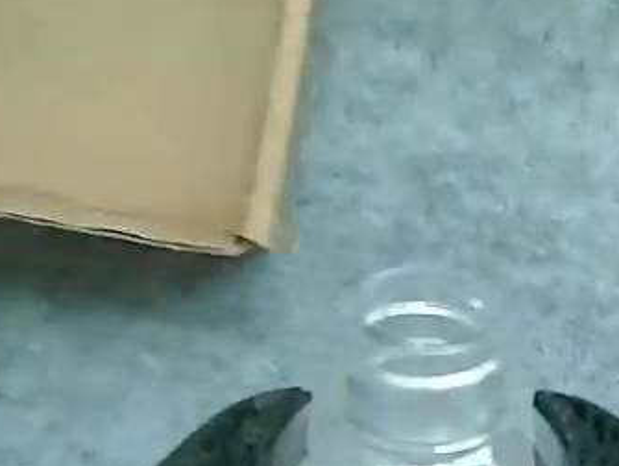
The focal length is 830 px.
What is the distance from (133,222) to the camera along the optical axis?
0.212m

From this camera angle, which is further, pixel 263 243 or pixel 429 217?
pixel 429 217

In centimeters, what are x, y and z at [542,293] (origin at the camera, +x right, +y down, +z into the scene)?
(6.5, 1.7, 22.6)

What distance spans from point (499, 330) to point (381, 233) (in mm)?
42

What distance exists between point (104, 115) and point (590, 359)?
146 mm

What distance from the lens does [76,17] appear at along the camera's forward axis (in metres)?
0.226

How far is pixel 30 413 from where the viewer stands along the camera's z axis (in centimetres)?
22.6

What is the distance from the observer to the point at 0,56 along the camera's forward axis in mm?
226

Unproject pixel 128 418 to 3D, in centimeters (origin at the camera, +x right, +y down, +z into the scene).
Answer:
(-4.7, 4.9, 22.6)

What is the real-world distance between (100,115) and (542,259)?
0.123 meters

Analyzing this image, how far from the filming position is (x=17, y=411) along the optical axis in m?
0.226

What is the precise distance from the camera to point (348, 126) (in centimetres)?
22.6

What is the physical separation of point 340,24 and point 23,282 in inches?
4.16

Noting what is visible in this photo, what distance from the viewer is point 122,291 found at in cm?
22.7

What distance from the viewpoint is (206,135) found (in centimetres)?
22.5

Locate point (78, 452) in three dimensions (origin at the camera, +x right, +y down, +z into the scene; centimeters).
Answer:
(-5.9, 5.7, 22.6)

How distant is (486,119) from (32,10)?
0.393 ft

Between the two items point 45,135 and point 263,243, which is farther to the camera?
point 45,135

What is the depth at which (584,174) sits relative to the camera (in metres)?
0.226

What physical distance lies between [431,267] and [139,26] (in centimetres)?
9.8
